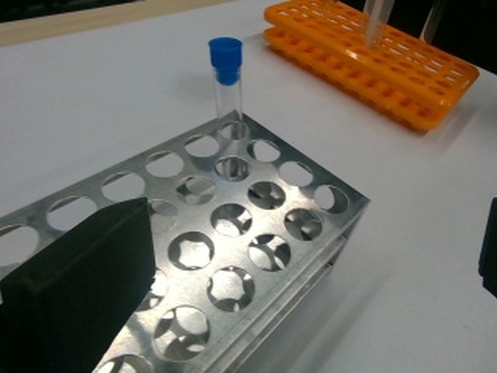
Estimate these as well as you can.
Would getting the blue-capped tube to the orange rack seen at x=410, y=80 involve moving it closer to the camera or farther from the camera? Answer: farther
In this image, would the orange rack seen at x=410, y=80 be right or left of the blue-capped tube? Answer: right
